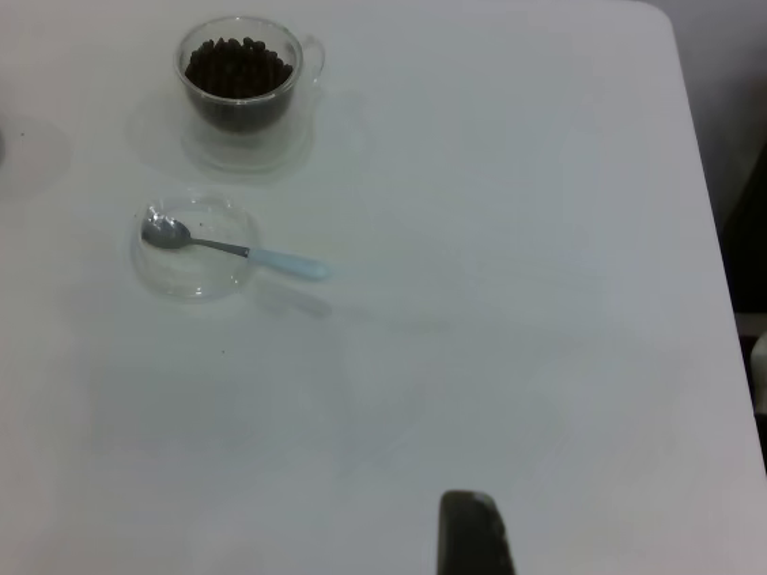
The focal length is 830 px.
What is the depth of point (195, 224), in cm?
57.0
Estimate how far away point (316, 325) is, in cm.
53.4
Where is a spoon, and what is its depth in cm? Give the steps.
Position in the image: (163, 233)
Edge pixels: (141, 222), (313, 279)
Apparent size = √((313 − 141)² + (279 − 222)²) = 181 px
True size ≈ 12.4 cm
Depth = focal length × true size / apparent size = 830 × 12.4 / 181 = 56.9 cm
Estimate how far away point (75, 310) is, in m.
0.53
